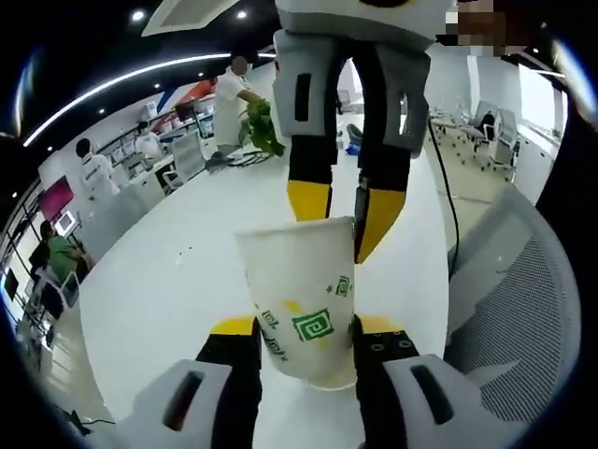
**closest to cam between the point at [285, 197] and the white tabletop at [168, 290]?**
The white tabletop at [168, 290].

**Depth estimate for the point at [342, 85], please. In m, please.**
About 4.017 m.

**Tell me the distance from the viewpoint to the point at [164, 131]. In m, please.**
About 3.788 m.

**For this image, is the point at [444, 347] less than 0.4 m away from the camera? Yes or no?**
Yes.

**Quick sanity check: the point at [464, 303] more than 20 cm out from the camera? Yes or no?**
Yes.

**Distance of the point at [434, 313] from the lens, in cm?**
About 23.4 cm.

